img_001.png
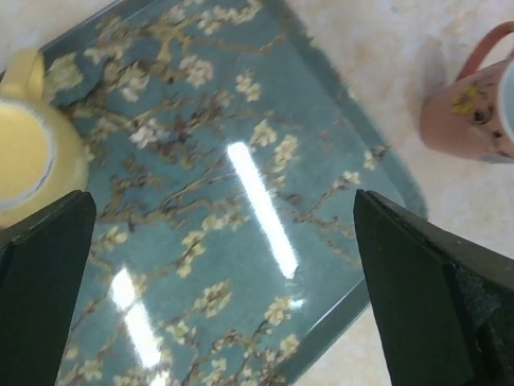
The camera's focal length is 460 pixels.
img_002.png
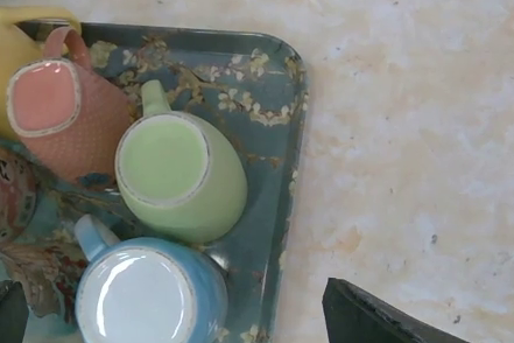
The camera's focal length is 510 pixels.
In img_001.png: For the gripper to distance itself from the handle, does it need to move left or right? left
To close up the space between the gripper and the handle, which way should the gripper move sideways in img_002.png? left
